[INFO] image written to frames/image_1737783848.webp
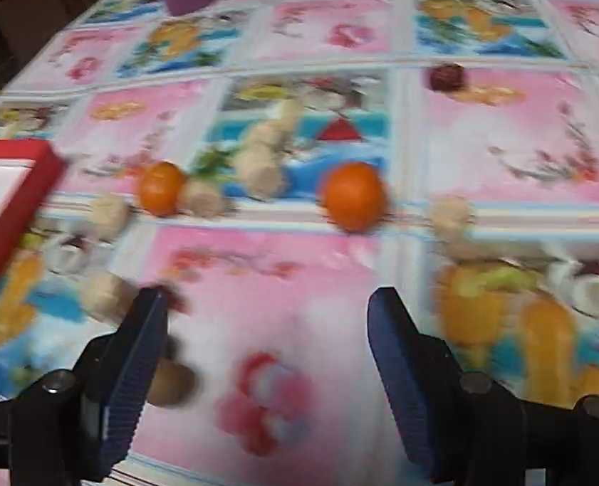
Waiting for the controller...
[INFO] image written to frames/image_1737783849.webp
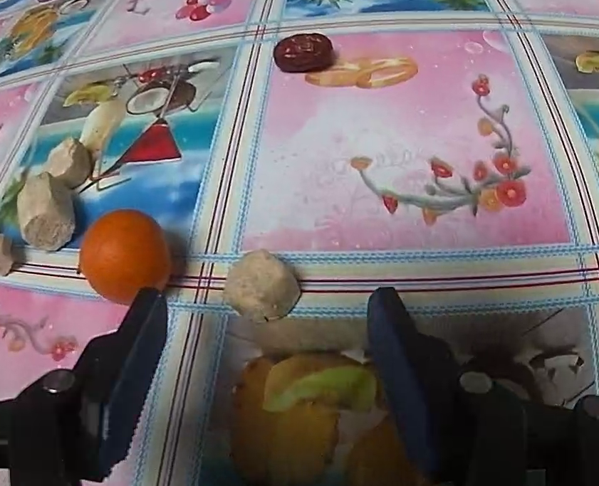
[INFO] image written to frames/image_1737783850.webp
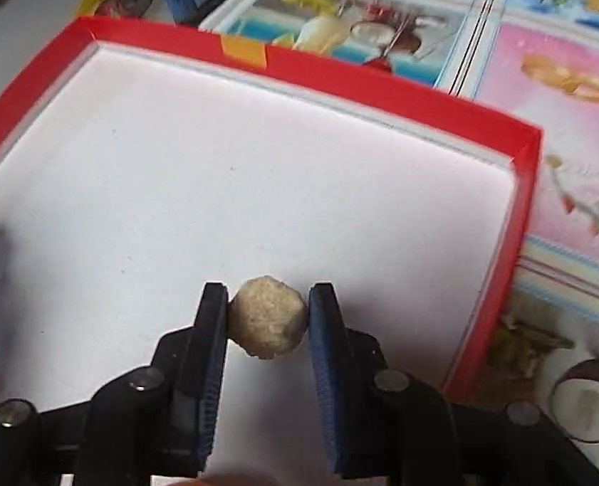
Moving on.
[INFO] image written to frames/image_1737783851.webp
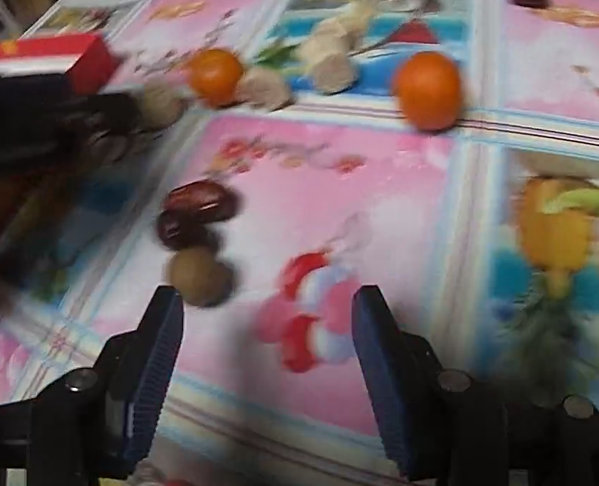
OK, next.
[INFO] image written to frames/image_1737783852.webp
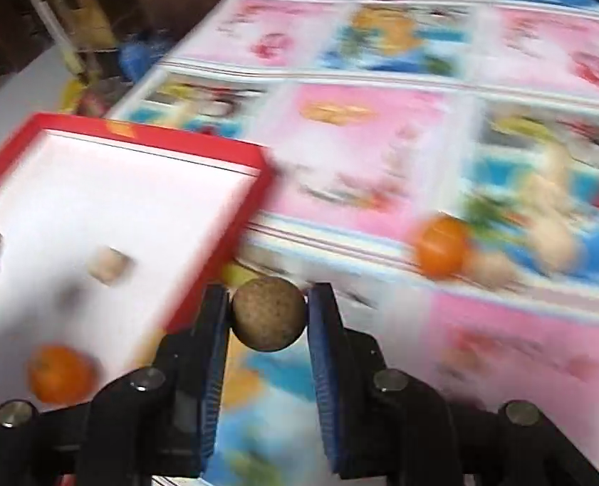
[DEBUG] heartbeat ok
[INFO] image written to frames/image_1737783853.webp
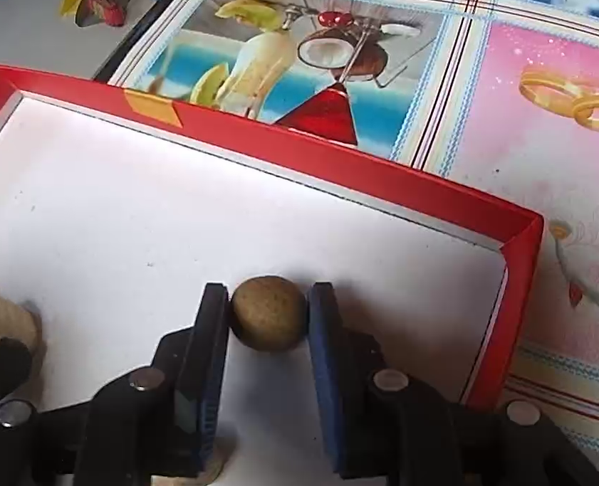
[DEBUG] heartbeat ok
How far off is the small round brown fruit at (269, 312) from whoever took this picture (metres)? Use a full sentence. The camera depth at the small round brown fruit at (269, 312) is 0.117 m.
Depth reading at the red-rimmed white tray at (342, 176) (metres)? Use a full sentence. In camera coordinates, the red-rimmed white tray at (342, 176) has a depth of 0.131 m.
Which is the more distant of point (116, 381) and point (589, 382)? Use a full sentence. Seen from the camera, of point (116, 381) and point (589, 382) the further one is point (589, 382).
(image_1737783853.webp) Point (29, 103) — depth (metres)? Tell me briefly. The picture puts point (29, 103) at a depth of 0.200 m.
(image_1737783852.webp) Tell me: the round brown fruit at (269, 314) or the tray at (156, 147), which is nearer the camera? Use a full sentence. Between the round brown fruit at (269, 314) and the tray at (156, 147), the one closer to the camera is the round brown fruit.
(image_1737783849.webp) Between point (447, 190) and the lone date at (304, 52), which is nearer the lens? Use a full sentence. Comparing how far the lone date at (304, 52) and point (447, 190) are from the camera, the nearer is point (447, 190).
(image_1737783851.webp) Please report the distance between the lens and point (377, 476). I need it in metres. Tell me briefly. In camera coordinates, point (377, 476) has a depth of 0.117 m.
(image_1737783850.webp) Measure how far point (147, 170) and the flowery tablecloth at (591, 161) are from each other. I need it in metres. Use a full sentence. The vector from point (147, 170) to the flowery tablecloth at (591, 161) has a length of 0.199 m.
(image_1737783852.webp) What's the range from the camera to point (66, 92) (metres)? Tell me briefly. The depth of point (66, 92) is 2.148 m.
